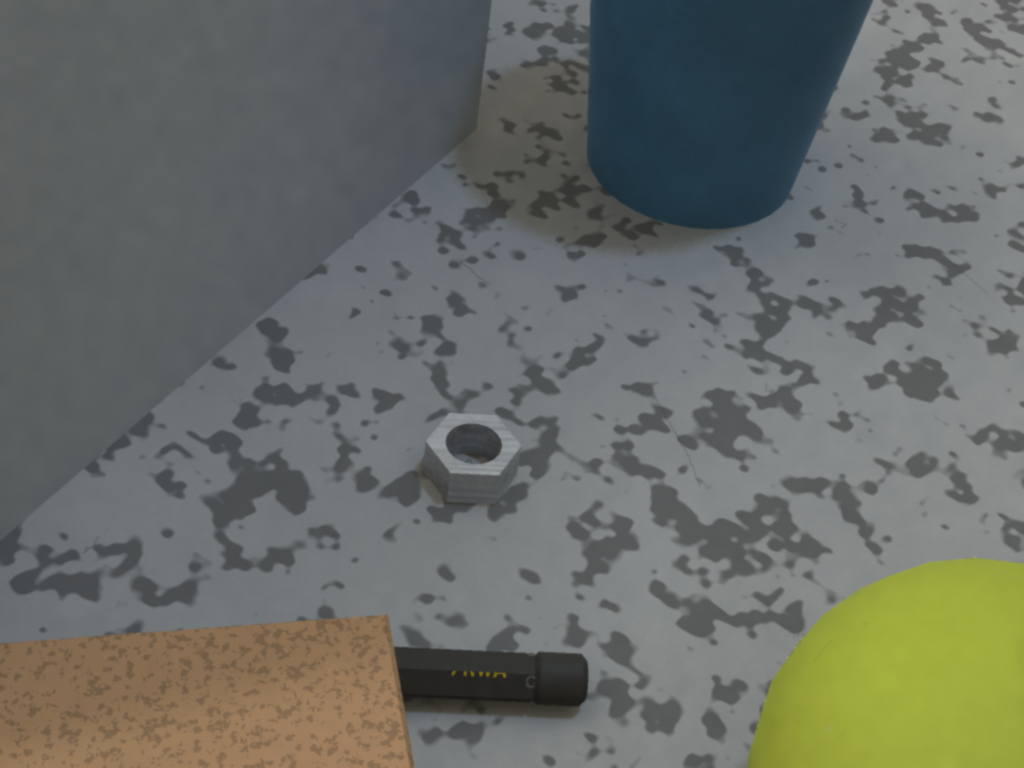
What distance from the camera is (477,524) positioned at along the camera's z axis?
1.196 ft

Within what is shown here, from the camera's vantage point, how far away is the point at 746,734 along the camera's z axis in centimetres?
33.6

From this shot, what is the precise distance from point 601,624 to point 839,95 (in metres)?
0.188

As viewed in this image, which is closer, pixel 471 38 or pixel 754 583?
pixel 754 583

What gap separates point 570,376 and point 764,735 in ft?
0.409

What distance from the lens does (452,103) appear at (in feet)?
1.431

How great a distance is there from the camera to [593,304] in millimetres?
414

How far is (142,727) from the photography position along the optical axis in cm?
25.9

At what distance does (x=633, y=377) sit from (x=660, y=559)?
0.163ft

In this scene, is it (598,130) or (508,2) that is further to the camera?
(508,2)

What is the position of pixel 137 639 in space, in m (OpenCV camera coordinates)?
(-0.053, 0.036, 0.270)

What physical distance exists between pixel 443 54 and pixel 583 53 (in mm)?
71

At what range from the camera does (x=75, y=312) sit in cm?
33.7

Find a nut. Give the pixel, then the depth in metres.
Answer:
(476, 441), 0.375 metres

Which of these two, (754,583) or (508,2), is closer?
(754,583)

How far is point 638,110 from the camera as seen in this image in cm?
41.8

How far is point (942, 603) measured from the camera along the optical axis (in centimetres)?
27.9

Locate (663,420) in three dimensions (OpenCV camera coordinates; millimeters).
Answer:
(31, 7, 391)
